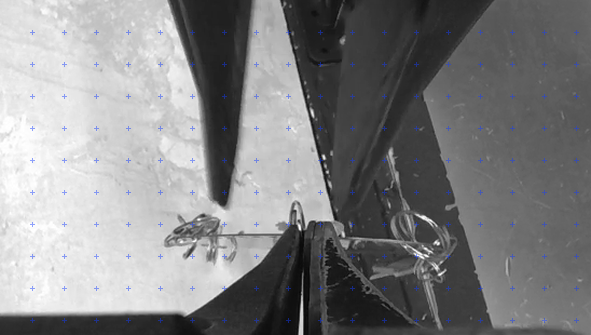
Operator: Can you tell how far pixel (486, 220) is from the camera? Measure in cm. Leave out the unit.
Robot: 41.7
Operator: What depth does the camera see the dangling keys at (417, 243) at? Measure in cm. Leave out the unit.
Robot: 40.1
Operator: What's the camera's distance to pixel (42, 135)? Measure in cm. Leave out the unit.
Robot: 39.6
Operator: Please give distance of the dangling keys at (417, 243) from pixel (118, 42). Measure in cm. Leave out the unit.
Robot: 32.0
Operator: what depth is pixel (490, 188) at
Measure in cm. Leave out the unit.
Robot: 42.5
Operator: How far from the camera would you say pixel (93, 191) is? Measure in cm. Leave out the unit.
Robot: 39.0
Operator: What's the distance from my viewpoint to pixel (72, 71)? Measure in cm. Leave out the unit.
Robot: 41.2
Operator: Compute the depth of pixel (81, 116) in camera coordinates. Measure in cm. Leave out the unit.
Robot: 40.4
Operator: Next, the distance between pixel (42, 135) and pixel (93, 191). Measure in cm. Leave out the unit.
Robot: 6.3
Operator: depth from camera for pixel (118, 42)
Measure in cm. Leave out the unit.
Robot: 42.3
